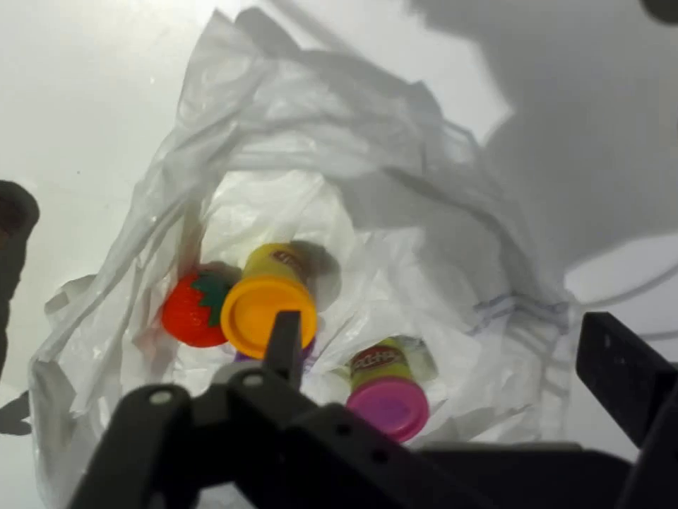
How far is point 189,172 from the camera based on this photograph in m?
0.24

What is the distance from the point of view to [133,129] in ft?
0.91

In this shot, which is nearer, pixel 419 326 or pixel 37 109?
pixel 37 109

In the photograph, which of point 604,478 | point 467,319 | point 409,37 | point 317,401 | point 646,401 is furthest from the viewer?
point 317,401

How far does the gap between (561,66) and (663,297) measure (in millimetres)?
177

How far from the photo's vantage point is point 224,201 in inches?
11.72

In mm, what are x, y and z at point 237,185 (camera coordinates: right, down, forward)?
(-57, -39, 293)

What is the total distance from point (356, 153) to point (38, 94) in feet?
0.55

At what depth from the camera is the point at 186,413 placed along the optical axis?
10.5 centimetres

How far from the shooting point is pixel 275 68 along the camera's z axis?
216 mm

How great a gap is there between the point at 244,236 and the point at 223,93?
106 mm

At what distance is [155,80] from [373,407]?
0.717ft

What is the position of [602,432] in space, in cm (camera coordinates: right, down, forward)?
(20.4, 13.8, 39.8)

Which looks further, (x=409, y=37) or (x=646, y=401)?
(x=409, y=37)

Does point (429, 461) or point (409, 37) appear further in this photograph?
point (409, 37)

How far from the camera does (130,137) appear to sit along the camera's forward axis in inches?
11.03

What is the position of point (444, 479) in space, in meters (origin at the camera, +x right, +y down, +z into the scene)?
(0.016, 0.033, 0.077)

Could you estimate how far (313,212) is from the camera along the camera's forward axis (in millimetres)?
302

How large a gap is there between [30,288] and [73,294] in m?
0.04

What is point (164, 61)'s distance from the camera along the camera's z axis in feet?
0.86

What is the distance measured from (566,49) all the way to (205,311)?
0.24m

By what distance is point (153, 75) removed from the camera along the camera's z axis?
265 mm

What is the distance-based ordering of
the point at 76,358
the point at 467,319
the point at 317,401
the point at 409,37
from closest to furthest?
the point at 409,37 < the point at 76,358 < the point at 467,319 < the point at 317,401
